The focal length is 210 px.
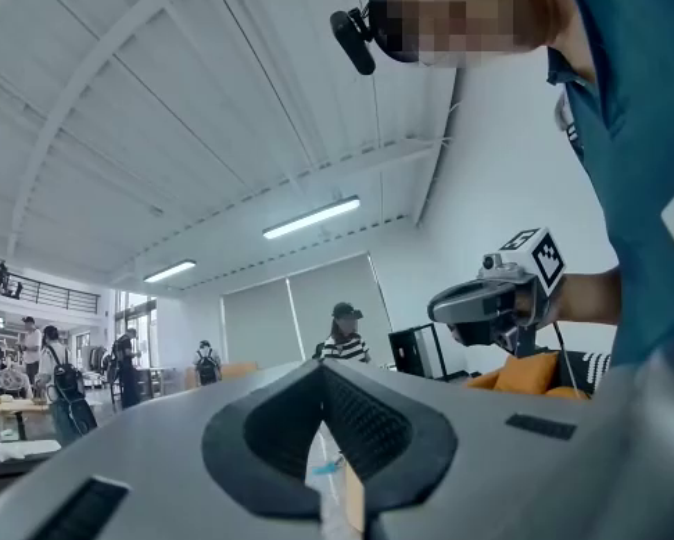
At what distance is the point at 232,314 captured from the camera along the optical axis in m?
4.295

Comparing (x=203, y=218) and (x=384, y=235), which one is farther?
(x=384, y=235)

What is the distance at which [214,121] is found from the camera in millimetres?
1202

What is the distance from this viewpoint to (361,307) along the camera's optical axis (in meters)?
3.893

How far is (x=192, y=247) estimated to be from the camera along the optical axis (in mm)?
2802

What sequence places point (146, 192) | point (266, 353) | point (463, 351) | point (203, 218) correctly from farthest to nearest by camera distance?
1. point (266, 353)
2. point (463, 351)
3. point (203, 218)
4. point (146, 192)

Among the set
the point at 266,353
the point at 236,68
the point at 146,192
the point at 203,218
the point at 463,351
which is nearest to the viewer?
the point at 236,68

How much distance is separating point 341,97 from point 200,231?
2316mm

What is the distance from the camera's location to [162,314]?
450.7 cm

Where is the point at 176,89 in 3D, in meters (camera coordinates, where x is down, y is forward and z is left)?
(-1.189, 0.860, 1.032)

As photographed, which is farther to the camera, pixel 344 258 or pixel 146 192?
pixel 344 258

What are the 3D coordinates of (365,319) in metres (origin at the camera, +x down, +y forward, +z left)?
(0.923, 3.847, -0.529)

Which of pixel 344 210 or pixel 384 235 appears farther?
pixel 384 235

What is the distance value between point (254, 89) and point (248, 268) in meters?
3.677

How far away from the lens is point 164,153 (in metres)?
1.261

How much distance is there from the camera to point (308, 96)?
1.270m

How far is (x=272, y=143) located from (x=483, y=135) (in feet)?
5.855

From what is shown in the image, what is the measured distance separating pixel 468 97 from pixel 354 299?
11.067ft

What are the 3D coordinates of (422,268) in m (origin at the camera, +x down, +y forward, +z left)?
(-0.014, 3.685, -1.534)

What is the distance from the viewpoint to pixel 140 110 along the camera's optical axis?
0.856 m

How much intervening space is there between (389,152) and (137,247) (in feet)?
11.979

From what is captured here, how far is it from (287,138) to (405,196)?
2.120 m

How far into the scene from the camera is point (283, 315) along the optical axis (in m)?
4.151
